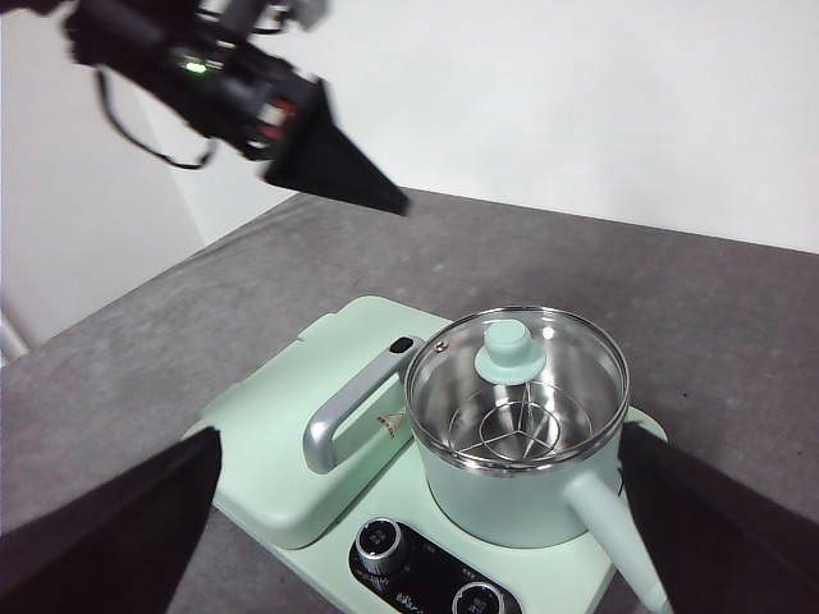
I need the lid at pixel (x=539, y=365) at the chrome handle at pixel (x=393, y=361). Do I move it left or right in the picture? Left
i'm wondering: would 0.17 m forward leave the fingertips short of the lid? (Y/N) Y
